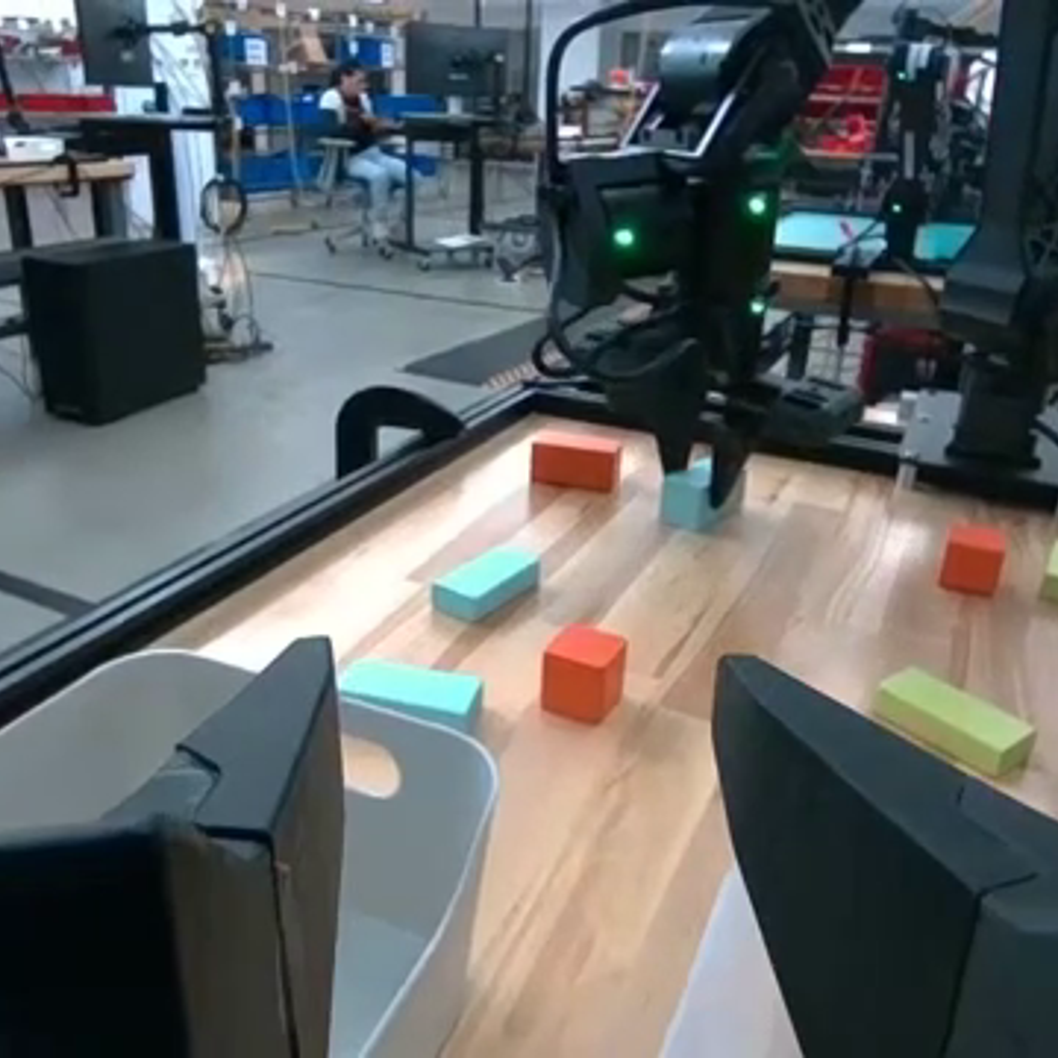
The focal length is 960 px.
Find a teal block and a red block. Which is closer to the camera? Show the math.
Teal block: pixel (495, 577), depth ≈ 51.2 cm
Red block: pixel (580, 677), depth ≈ 41.5 cm
Comparison: 41.5 < 51.2
Answer: red block
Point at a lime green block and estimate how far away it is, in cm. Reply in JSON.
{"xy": [947, 718], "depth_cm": 40.7}
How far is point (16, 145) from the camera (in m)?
3.369
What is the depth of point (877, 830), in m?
0.067
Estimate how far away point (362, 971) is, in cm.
29.3
